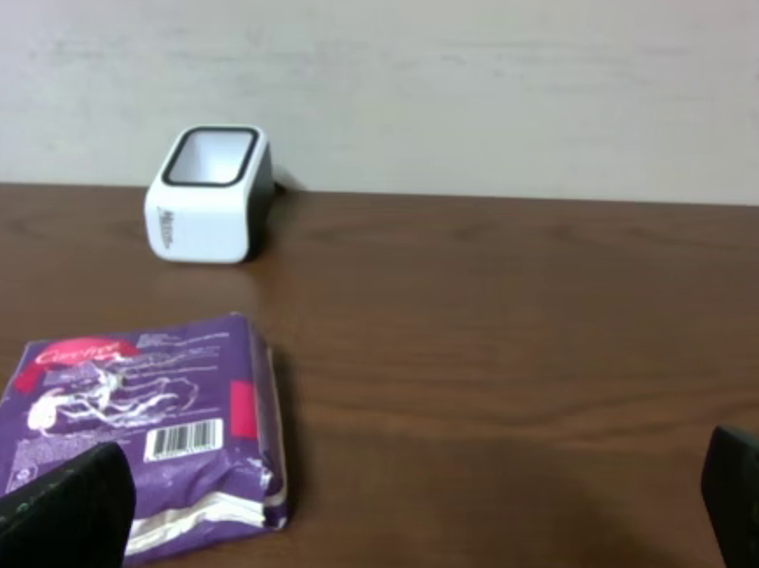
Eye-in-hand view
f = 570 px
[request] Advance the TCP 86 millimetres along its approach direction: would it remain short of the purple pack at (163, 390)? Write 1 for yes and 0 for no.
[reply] 1
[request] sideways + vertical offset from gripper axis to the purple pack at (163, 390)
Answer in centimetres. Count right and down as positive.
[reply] [-11.6, 8.7]
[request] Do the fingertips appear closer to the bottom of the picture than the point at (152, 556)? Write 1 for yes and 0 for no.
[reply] 0
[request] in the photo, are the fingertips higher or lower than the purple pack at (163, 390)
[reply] lower
